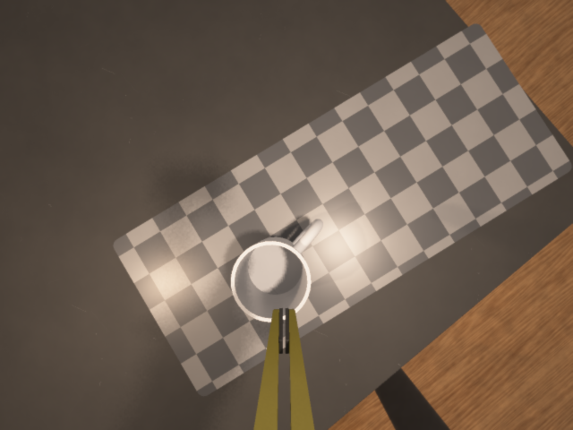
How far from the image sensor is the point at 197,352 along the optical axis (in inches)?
12.46

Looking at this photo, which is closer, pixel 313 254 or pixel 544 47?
pixel 313 254

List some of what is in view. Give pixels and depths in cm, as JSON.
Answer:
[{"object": "mug", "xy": [274, 275], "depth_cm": 31.5}]

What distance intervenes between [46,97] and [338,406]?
1.616ft

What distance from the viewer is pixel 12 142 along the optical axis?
32.8 centimetres

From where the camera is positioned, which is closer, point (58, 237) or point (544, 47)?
point (58, 237)

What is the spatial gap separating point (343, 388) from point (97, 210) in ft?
1.141

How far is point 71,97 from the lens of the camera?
329 millimetres

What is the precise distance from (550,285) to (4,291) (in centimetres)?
171.7

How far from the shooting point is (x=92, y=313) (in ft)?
1.049

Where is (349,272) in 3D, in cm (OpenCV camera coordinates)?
(7.2, 6.6, 31.9)

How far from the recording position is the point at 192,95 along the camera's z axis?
329mm

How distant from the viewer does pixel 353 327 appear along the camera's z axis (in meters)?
0.318

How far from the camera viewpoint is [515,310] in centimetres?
119.9

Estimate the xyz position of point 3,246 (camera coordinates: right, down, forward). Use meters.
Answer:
(-0.327, 0.037, 0.323)

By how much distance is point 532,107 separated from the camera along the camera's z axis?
32.5 centimetres

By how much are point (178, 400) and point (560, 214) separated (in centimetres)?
48.4
